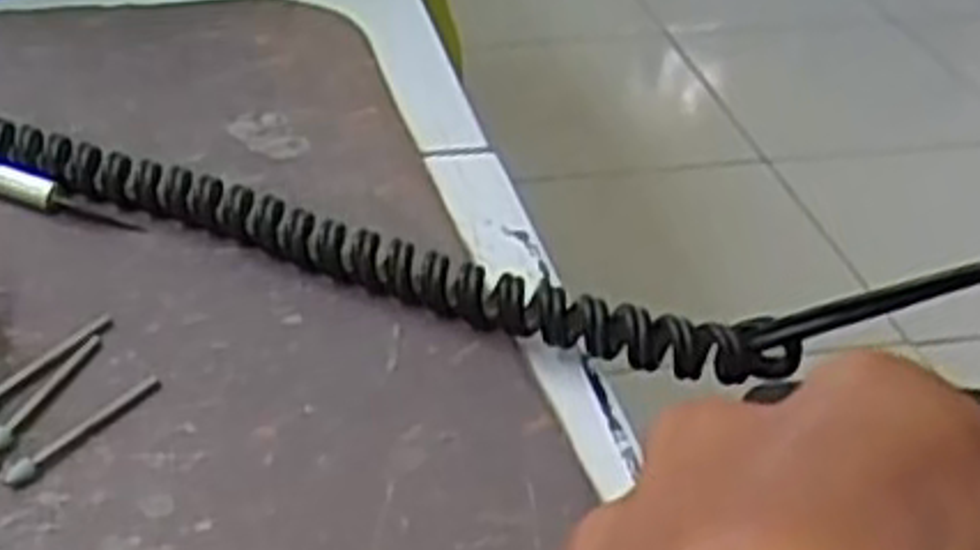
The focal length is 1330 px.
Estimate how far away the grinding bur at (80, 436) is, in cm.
28.3
